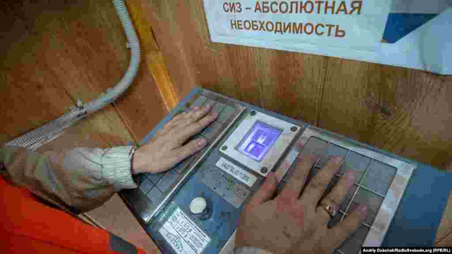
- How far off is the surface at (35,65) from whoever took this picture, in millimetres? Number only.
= 588
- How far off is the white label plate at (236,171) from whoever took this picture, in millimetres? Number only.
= 411
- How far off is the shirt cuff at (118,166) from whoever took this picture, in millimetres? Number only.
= 462
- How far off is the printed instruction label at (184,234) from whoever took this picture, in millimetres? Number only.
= 386
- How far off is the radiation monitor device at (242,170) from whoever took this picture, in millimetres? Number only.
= 408
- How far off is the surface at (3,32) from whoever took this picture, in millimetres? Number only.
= 522
